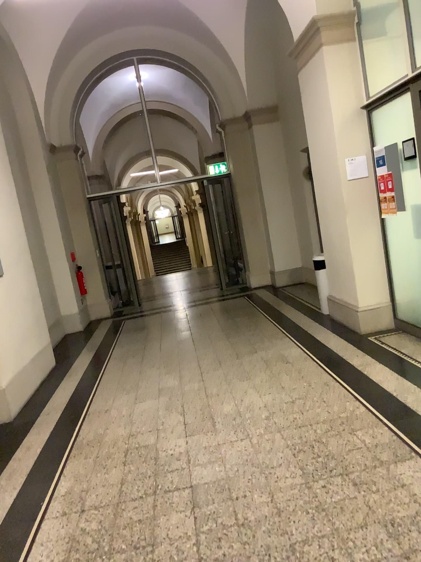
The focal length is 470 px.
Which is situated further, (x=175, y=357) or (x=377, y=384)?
(x=175, y=357)

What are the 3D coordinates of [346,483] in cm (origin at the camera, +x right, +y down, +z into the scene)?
(68, 103, 232)

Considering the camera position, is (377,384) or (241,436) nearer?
(241,436)

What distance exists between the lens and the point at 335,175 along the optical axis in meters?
4.61

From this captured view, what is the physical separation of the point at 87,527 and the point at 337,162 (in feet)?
12.3

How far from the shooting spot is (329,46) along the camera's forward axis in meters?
4.39

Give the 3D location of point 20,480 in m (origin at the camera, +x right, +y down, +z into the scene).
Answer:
(-1.19, 1.29, 2.92)

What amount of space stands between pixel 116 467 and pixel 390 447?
162 cm

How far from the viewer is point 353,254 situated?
15.4ft

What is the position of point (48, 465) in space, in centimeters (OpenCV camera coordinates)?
(-106, 125, 307)

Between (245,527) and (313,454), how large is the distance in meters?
0.67

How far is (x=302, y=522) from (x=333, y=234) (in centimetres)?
330

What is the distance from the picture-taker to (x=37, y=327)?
4.98 metres

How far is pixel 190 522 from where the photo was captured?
2232mm

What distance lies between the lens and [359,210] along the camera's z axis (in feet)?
15.0

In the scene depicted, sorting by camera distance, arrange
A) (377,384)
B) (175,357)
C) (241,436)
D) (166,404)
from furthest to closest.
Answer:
(175,357) → (166,404) → (377,384) → (241,436)

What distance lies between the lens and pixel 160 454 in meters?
2.95

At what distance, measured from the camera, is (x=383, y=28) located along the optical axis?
428cm

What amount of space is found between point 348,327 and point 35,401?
321 cm

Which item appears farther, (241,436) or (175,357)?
(175,357)

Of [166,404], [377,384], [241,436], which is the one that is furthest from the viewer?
[166,404]

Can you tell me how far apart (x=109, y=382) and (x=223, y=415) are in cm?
157

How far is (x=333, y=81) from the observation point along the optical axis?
4465mm
